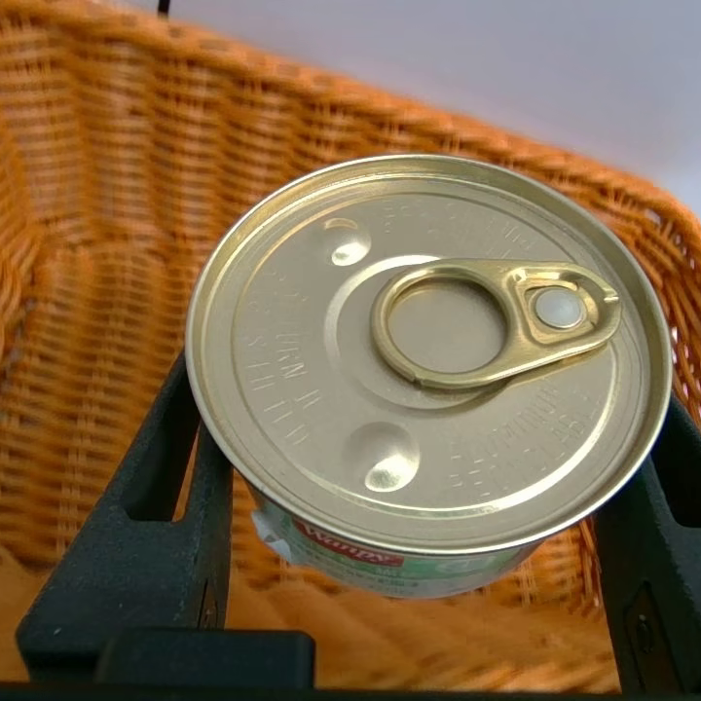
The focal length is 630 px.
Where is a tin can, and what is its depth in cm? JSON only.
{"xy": [428, 374], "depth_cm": 8.9}
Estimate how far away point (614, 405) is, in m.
0.09
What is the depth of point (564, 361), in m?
0.09
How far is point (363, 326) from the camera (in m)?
0.10
